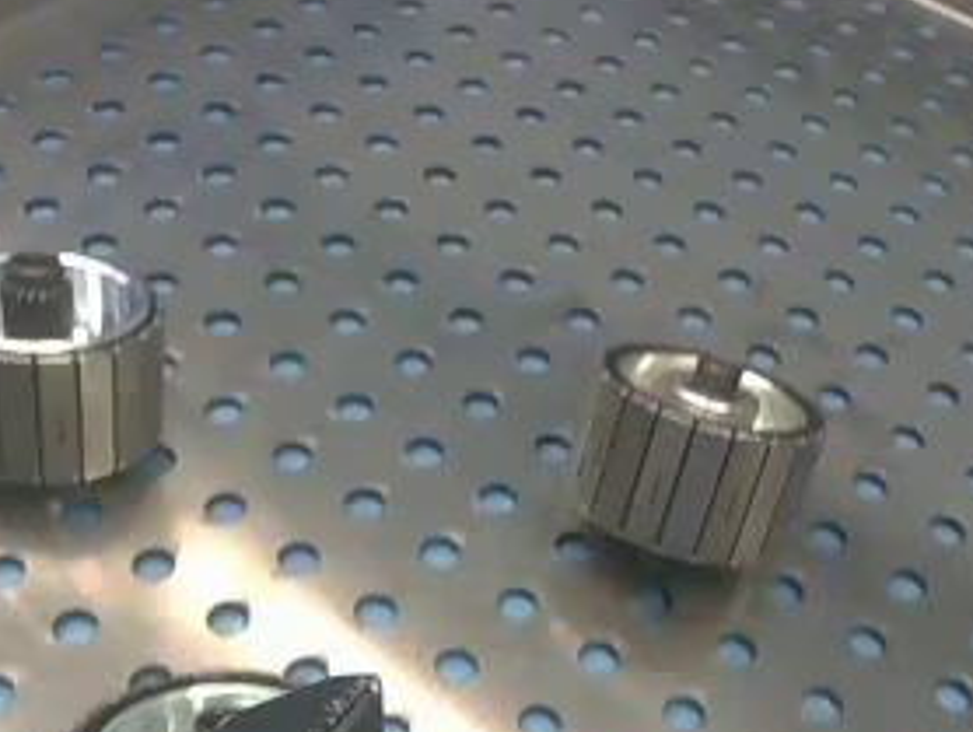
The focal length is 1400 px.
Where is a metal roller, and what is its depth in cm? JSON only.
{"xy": [701, 446], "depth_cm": 21.1}
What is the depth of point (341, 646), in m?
0.215
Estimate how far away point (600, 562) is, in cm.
23.2
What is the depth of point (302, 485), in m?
0.234
